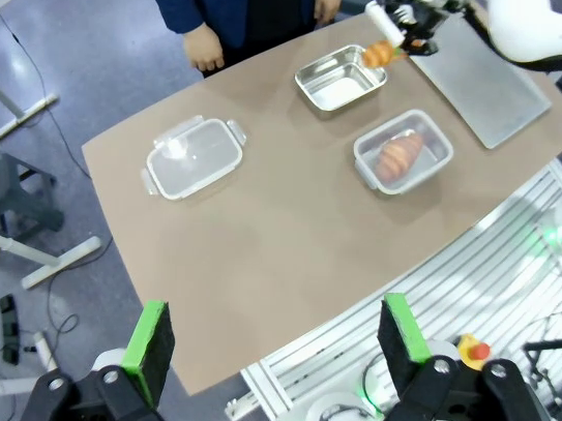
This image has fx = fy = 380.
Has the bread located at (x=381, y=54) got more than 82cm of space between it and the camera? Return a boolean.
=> false
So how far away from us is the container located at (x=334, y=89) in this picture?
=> approximately 82.0cm
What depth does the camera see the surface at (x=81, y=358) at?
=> approximately 145.6cm
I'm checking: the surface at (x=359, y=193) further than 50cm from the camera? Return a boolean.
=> true
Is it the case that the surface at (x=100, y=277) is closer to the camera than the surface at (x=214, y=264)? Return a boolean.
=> false
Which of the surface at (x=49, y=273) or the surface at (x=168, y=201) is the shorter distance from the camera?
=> the surface at (x=168, y=201)
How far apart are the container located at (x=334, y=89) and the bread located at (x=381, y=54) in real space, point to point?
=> approximately 20.9cm
